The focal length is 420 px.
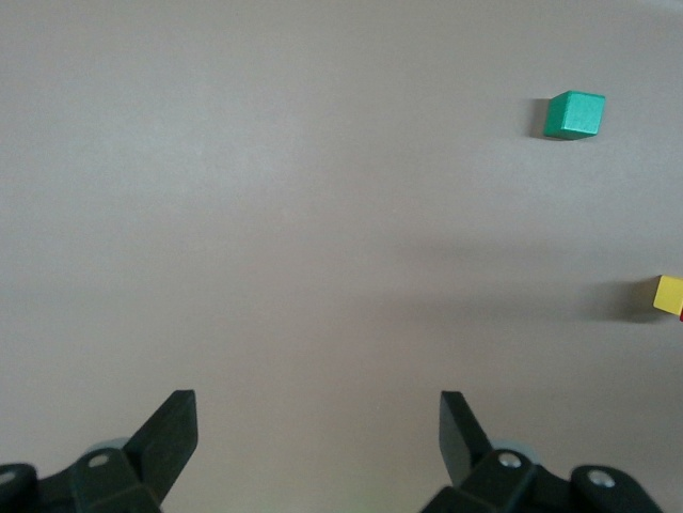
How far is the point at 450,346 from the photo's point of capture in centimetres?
62.5

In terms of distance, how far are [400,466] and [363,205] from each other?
415mm

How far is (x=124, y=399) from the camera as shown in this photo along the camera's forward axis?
635 mm

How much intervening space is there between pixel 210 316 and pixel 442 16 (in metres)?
0.532

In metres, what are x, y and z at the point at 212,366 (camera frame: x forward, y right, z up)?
(0.627, -0.200, -0.159)

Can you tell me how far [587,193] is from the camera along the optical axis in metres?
0.591

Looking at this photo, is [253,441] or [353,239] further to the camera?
[253,441]

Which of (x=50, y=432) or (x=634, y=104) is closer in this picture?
(x=634, y=104)

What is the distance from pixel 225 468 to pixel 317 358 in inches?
9.33

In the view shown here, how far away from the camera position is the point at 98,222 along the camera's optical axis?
1.944ft

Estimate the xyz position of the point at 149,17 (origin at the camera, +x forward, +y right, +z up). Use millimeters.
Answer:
(551, -262, 327)

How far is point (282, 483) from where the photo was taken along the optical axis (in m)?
0.659

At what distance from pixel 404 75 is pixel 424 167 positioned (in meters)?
0.127

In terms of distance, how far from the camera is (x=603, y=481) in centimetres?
9.4

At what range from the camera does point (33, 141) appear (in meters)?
0.574

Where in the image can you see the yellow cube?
[669,294]

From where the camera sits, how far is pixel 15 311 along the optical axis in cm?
61.2
